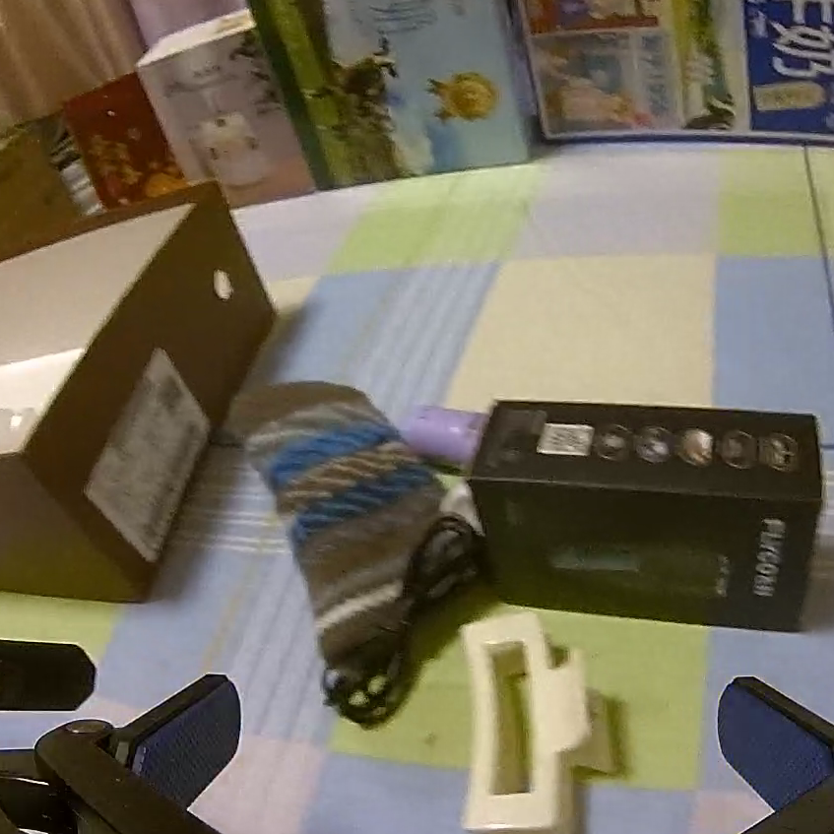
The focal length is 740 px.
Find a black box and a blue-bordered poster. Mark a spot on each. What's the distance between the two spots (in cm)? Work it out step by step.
Black box: at (615, 511), depth: about 25.6 cm
Blue-bordered poster: at (670, 18), depth: about 48.5 cm
Gap in the image plane: about 40.9 cm
Depth gap = 48.5 - 25.6 = 22.9 cm
Total distance = sqrt(gap in the image plane^2 + depth gap^2) = sqrt(40.9^2 + 22.9^2) = 46.9 cm
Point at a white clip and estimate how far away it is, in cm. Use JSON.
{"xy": [522, 760], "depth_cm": 25.6}
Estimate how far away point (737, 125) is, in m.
0.541
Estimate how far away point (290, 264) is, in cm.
56.5
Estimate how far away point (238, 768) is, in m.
0.291
